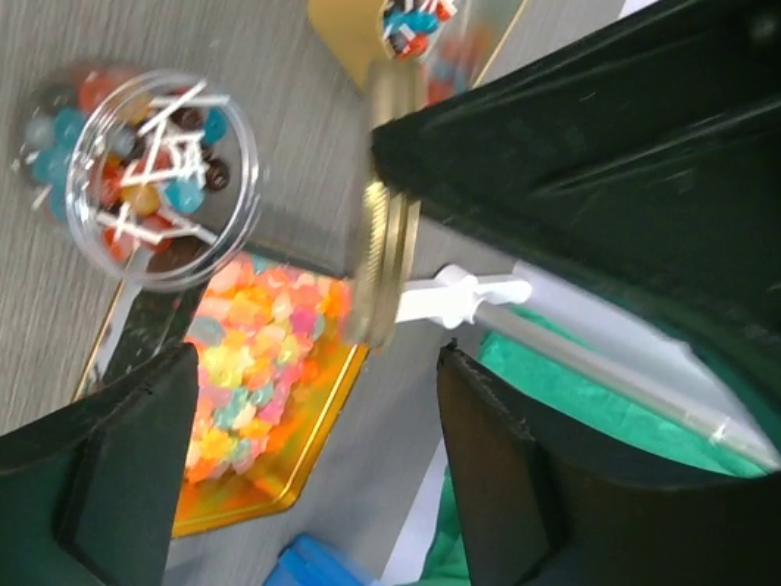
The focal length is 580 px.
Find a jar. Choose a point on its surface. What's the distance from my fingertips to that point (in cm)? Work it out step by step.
Where the fingertips would meet: pixel (316, 357), depth ≈ 14.9 cm
Jar: pixel (137, 156), depth ≈ 21.1 cm
Forward = object depth − fingertip depth = 21.1 − 14.9 = 6.2 cm
Right of the fingertips ≈ -6.7 cm
Down from the fingertips ≈ -6.6 cm
Straight-line distance = √(forward² + right² + down²) = √(6.2² + (-6.7)² + (-6.6)²) = 11.3 cm
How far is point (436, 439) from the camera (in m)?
0.748
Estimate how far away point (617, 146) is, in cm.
10.9
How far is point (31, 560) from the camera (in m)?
0.065
